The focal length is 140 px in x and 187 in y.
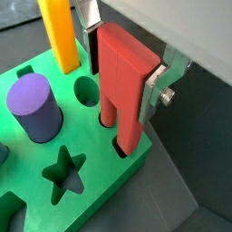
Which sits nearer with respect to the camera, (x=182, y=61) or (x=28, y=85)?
(x=182, y=61)

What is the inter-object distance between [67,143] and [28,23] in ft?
1.169

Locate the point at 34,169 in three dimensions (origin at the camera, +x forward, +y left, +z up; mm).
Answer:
(178, 100, -51)

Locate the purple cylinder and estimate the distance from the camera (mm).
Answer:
[32,106], 158 mm

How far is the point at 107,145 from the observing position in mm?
194

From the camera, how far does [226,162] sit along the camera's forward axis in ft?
0.551

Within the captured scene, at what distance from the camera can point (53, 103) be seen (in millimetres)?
181

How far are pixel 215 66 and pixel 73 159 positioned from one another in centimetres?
17.4

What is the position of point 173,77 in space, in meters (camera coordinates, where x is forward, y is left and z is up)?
(0.095, -0.040, 0.019)

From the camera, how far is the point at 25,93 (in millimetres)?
165

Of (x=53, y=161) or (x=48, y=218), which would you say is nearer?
(x=48, y=218)

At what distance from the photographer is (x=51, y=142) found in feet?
0.637

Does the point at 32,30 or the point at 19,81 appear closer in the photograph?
the point at 19,81

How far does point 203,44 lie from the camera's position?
0.202 feet

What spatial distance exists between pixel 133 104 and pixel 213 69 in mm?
69

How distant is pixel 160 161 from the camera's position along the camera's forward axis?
0.779 feet

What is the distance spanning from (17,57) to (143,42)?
0.300 metres

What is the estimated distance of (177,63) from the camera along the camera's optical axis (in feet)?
0.291
